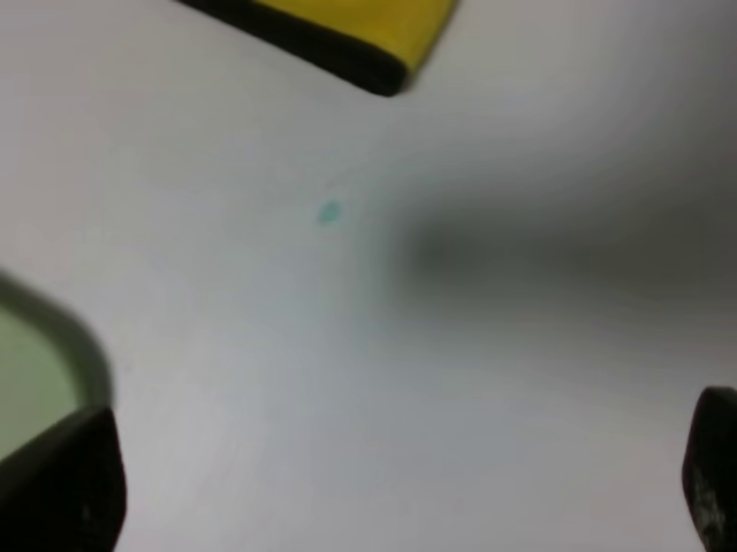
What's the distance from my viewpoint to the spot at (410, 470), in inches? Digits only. 8.5
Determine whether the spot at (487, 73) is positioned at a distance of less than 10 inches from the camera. yes
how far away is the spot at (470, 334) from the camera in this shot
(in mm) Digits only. 215
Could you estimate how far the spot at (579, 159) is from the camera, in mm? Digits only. 213
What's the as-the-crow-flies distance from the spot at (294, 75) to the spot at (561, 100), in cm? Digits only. 8.1
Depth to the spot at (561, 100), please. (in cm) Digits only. 21.2
